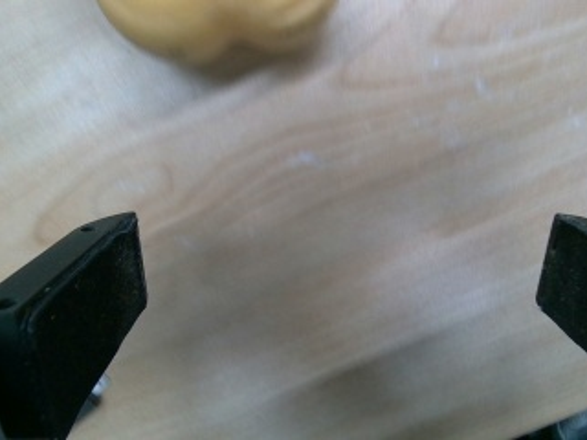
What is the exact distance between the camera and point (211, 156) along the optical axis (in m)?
0.113

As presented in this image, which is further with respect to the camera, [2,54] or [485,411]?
[485,411]

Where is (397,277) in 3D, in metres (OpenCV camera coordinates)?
(0.031, 0.017, 0.120)

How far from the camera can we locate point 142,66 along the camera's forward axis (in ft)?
0.354

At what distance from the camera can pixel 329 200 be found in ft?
0.379

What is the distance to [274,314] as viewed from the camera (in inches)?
4.86

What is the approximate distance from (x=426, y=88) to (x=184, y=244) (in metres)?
0.082

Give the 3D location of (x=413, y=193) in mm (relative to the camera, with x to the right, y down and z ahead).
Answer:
(35, -8, 115)

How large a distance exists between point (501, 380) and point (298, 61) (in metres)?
0.118

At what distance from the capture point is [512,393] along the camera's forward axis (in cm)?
12.8

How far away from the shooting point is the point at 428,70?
10.8 cm

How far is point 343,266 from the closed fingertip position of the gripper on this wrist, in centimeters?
1.0

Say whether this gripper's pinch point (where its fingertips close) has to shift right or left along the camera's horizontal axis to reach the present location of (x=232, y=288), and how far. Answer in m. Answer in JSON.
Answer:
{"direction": "left", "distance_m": 0.030}

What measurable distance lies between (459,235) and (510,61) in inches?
1.98

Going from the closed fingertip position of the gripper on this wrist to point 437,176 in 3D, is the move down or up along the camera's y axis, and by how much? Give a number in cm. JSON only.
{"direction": "up", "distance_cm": 2.0}

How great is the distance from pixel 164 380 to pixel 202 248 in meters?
0.047

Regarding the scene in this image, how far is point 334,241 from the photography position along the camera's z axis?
0.387 ft

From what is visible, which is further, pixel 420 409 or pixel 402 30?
pixel 420 409

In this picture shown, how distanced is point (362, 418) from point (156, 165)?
10.4 cm

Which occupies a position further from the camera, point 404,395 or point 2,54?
point 404,395

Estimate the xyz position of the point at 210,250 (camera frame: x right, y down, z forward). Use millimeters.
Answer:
(-25, 9, 119)

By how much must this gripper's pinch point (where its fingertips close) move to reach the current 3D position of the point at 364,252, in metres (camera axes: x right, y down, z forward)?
(0.010, 0.002, 0.005)

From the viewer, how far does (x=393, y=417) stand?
13.1 cm

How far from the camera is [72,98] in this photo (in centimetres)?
11.0

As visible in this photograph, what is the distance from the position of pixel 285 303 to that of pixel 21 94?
0.312 feet
